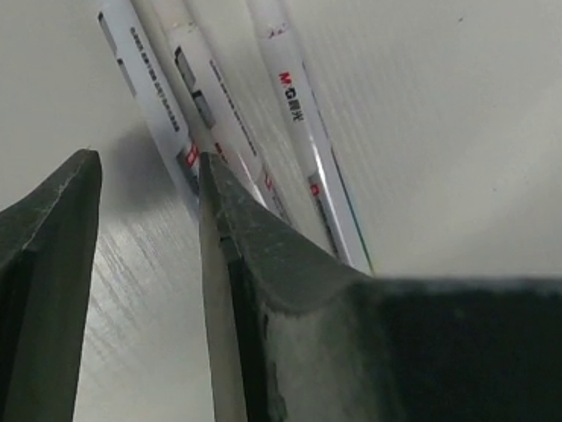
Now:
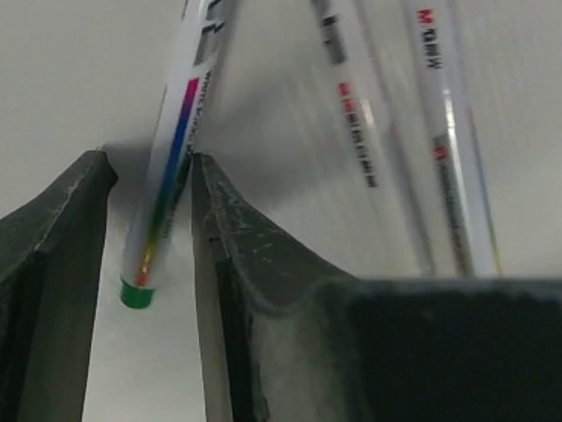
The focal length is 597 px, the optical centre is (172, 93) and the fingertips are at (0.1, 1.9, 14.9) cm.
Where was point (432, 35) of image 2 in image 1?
[292, 93]
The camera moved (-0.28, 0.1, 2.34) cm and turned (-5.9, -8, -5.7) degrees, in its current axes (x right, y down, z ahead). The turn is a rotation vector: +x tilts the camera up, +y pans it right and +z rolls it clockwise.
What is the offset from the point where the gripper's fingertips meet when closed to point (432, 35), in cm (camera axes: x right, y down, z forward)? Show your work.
Match in image 1: (292, 93)
Lens distortion: small
Corrected for the turn = (292, 93) rotated by (5.9, 8, 5.7) degrees = (385, 47)
Parallax in x = 385 - 432 = -47 px
Pixels from centre = 385 - 172 = 213 px
Depth = (focal length · move right - pixels from centre · move ahead) / parallax = (597 · (-0.28) - 213 · 2.34) / (-47) = (-167.16 - 498.42) / (-47) = -665.58 / (-47) = 14.2 cm
Right of the camera = (x - centre x) · depth / focal length = (432 - 172) · 14.2 / 597 = 6.2 cm
Down from the camera = (y - centre y) · depth / focal length = (35 - 93) · 14.2 / 597 = -1.4 cm
From the fingertips = (right, down, depth) - fingertips = (6.2, -1.4, 14.2) - (0.1, 1.9, 14.9) = (6.1, -3.3, -0.7) cm
Between the fingers? no
